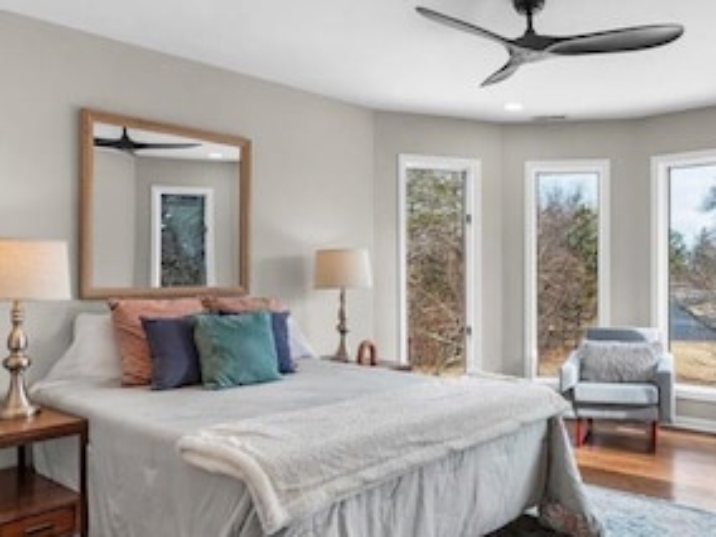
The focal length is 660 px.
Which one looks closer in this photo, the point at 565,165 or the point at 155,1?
the point at 155,1

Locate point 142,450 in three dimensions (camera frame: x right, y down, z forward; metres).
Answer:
(-0.77, 0.68, 2.70)

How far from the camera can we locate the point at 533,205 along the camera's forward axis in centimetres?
561

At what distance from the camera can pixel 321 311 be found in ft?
16.5

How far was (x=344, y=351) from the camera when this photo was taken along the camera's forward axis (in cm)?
484

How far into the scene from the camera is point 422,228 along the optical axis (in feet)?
18.3

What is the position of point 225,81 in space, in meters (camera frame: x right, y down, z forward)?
(-0.79, -1.20, 4.49)

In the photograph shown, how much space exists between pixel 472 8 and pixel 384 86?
1546 millimetres

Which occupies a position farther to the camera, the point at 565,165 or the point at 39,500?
the point at 565,165

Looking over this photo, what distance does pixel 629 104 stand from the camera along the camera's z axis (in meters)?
4.81

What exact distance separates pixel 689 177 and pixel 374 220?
2.59 meters

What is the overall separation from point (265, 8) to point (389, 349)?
9.40 ft

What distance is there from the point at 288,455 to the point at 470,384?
46.6 inches

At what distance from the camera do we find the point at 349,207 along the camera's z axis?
5190 mm

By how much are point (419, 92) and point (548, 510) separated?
2.98 m

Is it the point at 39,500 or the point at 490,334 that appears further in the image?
the point at 490,334

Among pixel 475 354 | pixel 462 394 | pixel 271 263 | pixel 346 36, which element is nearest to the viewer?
pixel 462 394

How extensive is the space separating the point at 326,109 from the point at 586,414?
2.92 m

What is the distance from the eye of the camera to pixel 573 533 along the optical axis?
117 inches

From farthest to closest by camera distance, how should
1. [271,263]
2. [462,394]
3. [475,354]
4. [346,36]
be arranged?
[475,354]
[271,263]
[346,36]
[462,394]

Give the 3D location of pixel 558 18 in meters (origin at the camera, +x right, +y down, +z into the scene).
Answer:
(1.01, -1.25, 3.19)

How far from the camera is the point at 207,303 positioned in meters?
4.06

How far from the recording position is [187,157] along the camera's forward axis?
14.0ft
